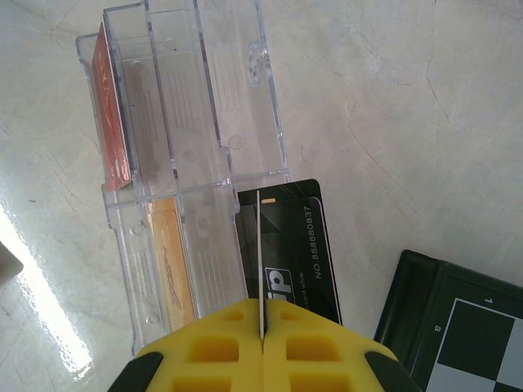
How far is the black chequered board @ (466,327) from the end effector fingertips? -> about 0.164 metres
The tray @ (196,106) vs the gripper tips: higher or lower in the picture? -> higher
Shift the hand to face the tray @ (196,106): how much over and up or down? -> left by 0.044 metres, up by 0.031 metres
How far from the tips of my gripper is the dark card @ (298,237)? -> about 0.036 metres
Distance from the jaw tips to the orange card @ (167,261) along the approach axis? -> about 0.105 metres
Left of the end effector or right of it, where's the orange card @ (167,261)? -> left
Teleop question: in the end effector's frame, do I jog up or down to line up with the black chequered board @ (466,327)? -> down
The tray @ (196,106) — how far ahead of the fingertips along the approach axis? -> about 0.155 metres
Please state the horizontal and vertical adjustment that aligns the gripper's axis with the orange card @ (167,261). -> left by 0.062 metres, down by 0.061 metres
